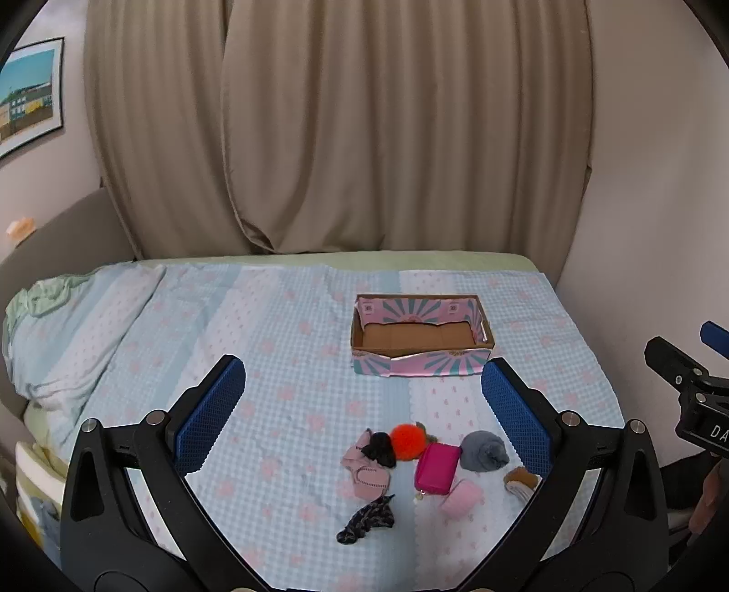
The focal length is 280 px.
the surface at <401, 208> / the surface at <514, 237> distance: 52.5 cm.
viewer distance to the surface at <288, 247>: 107.3 cm.
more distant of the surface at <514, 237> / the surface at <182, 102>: The surface at <514, 237>.
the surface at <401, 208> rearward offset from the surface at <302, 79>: 31.6 cm.
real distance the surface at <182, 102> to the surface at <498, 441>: 137.0 cm.
